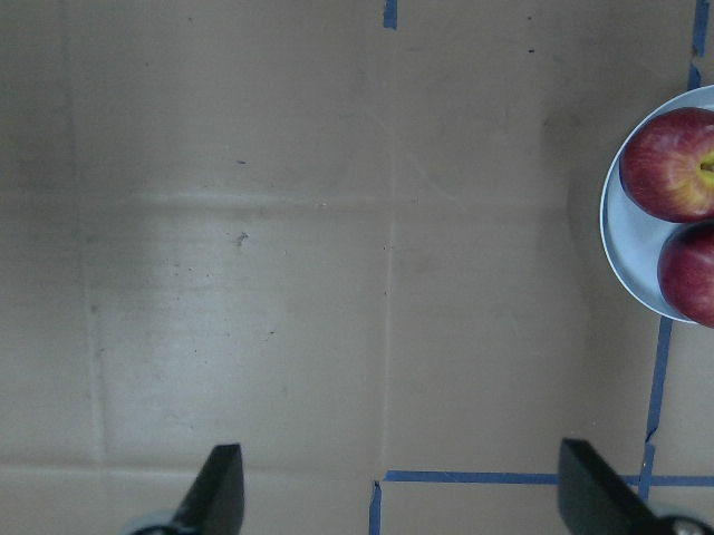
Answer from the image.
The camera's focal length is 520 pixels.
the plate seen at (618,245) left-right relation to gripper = right
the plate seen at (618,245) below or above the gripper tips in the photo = above
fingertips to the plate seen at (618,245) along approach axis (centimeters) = 25.5
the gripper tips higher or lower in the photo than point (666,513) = higher
